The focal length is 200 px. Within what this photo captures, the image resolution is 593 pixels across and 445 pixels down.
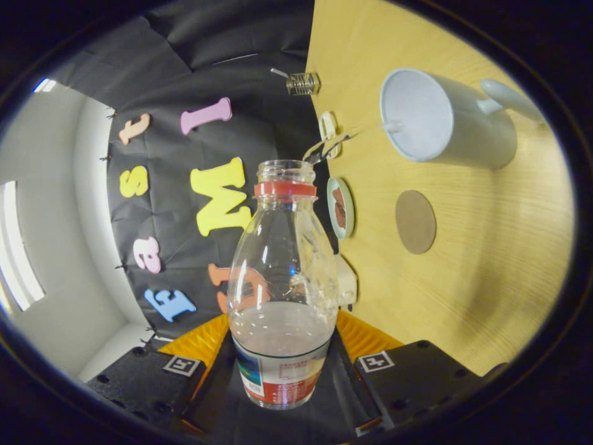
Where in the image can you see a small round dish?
(341,207)

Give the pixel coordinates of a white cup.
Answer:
(446,120)

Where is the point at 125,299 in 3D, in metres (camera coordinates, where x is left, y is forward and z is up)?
(1.366, 1.071, -0.704)

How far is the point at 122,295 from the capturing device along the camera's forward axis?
1067 millimetres

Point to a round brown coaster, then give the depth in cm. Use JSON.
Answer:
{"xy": [415, 221], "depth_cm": 24.4}

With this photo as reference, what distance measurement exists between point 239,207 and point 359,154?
23.42 inches

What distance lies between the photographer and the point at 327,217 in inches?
31.55

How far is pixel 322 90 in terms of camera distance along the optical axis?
50.1cm

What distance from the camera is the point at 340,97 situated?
0.397 metres

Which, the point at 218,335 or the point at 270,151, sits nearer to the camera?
the point at 218,335

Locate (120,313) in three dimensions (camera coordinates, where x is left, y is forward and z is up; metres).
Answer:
(1.550, 1.101, -0.921)

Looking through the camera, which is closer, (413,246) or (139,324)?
(413,246)

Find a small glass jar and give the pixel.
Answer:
[302, 83]

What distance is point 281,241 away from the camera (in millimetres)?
87

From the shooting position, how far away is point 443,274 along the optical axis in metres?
0.181

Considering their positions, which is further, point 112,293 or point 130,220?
point 112,293

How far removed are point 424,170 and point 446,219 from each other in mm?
72

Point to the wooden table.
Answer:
(495, 278)

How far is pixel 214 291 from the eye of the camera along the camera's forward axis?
93.9cm

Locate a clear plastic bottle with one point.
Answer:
[282,272]

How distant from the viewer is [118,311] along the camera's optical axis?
1075 millimetres

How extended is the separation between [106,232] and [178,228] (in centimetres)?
78.7

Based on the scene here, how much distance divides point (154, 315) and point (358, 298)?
4.491 ft
